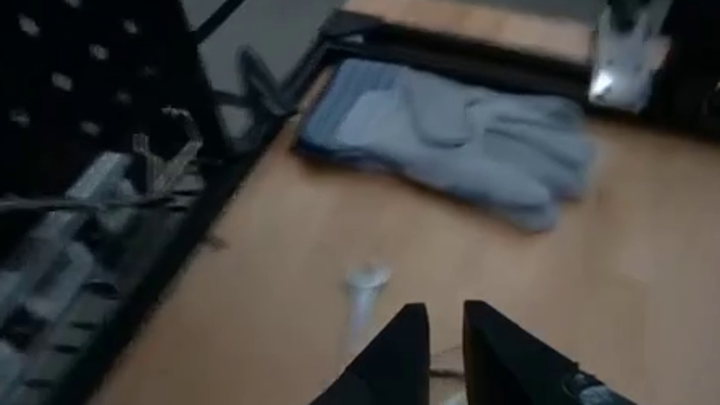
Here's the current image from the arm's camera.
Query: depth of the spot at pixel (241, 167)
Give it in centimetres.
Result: Looks like 45.6 cm.
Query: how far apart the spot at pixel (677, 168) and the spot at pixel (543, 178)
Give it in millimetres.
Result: About 149 mm.
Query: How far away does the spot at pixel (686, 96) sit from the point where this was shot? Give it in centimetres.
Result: Around 48.3 cm.
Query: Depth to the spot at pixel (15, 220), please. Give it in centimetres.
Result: Estimated at 28.6 cm.
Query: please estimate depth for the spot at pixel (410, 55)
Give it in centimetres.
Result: Roughly 56.9 cm.
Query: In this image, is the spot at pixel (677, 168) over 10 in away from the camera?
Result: yes
